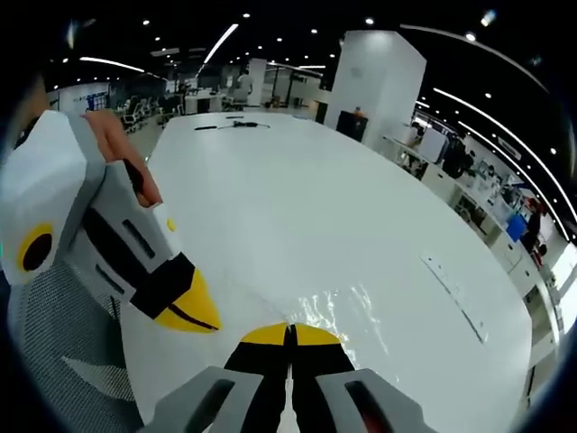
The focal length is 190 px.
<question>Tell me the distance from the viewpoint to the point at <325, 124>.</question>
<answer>Around 283 cm</answer>
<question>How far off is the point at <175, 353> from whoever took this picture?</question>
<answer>Around 16 cm</answer>
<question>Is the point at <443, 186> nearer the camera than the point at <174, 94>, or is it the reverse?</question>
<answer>The point at <443, 186></answer>
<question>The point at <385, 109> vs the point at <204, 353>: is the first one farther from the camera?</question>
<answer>Yes</answer>
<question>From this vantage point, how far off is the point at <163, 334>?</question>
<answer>Around 17 cm</answer>
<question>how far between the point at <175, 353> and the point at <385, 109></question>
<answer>Around 281 cm</answer>
